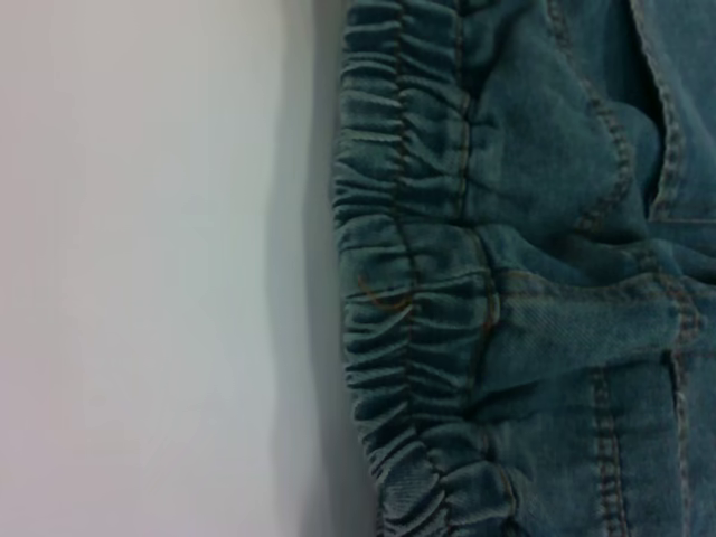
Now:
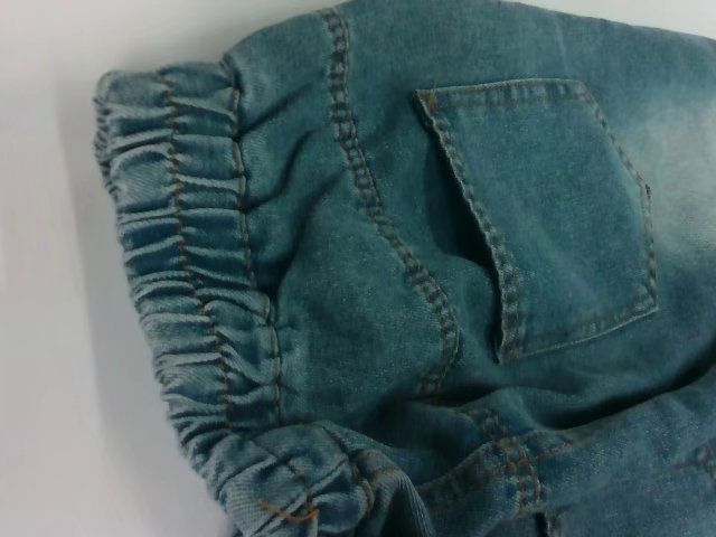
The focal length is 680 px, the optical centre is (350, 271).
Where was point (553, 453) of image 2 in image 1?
[704, 294]
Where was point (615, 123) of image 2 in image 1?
out of view
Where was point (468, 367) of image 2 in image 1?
[628, 211]
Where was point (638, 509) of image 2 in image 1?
out of view
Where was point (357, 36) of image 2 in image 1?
out of view
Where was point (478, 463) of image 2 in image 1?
[642, 283]
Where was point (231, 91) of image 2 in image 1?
out of view
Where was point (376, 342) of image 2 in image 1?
[563, 157]
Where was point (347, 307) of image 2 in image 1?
[541, 117]
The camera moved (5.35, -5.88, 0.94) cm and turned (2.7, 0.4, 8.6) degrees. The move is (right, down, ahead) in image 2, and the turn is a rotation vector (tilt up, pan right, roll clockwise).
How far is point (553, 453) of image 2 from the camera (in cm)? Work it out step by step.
Match in image 1: (704, 294)
Lens distortion: small
Without the rotation = (704, 294) rotated by (-2.7, -0.4, -8.6) degrees = (700, 273)
Parallax in y = 273 - 453 = -180 px
Pixels from centre = 273 - 271 = 2 px
Depth = (focal length · move down - pixels from centre · move ahead) / parallax = (680 · (-5.88) - 2 · 0.94) / (-180) = (-3998.4 - 1.88) / (-180) = -4000.28 / (-180) = 22.2 cm
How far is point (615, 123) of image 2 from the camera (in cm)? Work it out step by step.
Match in image 1: out of view, so can't triangulate
Depth by eye ≈ 32.8 cm
